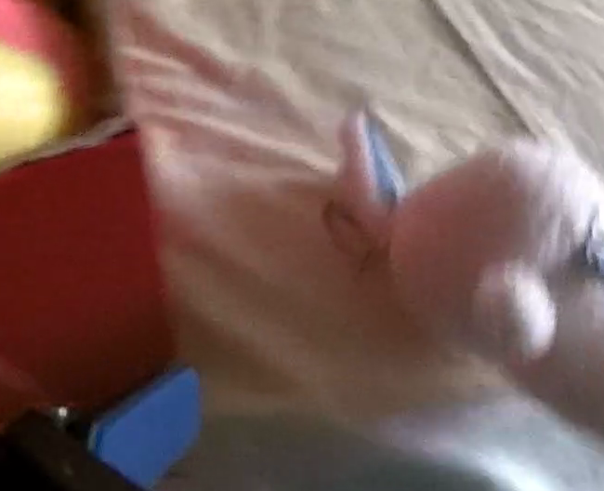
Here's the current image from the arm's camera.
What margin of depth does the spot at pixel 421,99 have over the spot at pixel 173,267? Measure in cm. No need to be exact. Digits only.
6

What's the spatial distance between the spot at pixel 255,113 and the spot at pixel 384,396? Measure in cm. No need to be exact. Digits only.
13

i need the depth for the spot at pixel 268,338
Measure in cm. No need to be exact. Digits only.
24

